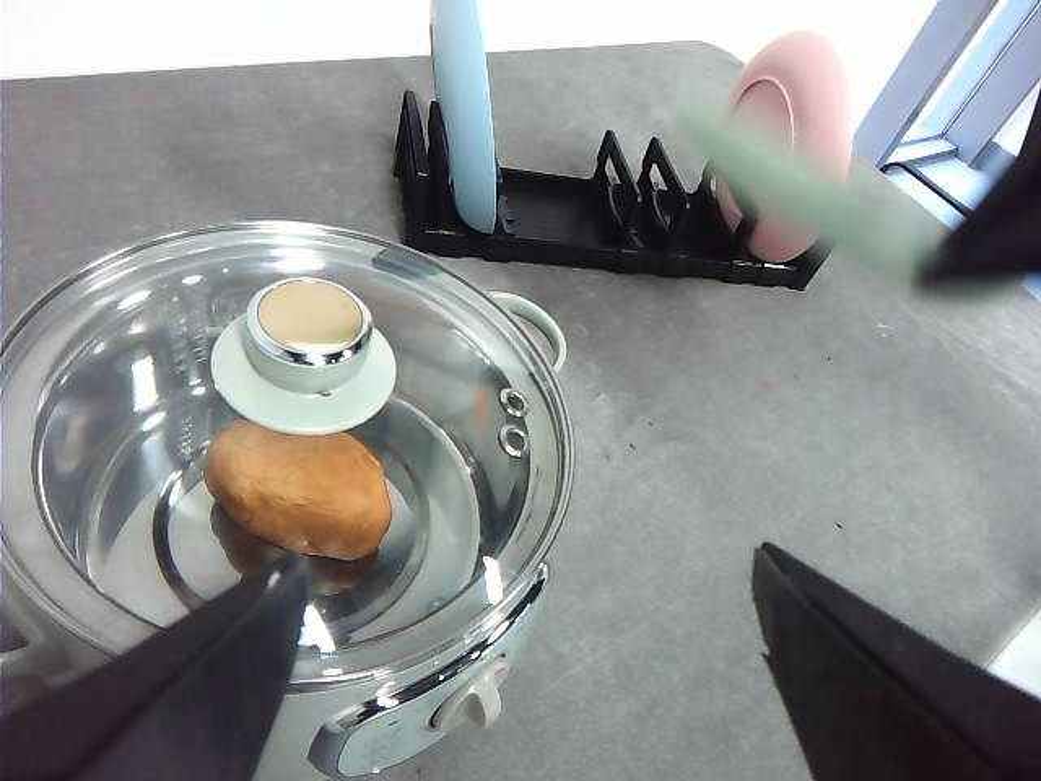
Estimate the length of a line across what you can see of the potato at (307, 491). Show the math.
Real size ≈ 8.7 cm
Opposite edges: (205, 479), (389, 501)
Apparent size = √((389 − 205)² + (501 − 479)²) = 185 px
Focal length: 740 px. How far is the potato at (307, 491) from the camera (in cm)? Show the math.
Depth = focal length × real size ÷ apparent size = 740 × 8.7 ÷ 185 = 34.8 cm
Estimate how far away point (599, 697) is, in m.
0.421
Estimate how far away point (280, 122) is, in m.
0.697
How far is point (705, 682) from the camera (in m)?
0.444
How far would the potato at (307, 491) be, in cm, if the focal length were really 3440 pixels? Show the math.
Depth = focal length × real size ÷ apparent size = 3440 × 8.7 ÷ 185 = 161.8 cm
